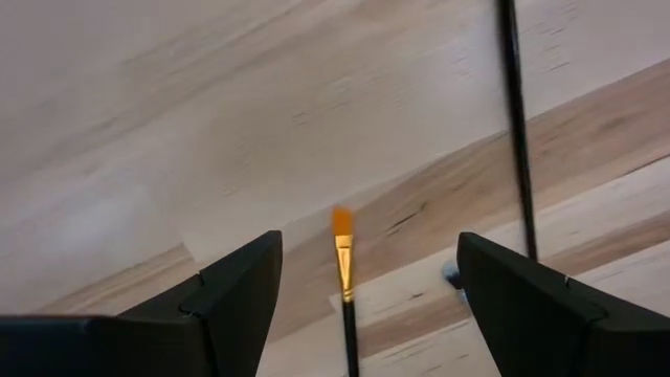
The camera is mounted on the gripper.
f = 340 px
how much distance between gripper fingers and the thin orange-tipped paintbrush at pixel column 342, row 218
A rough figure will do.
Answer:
5cm
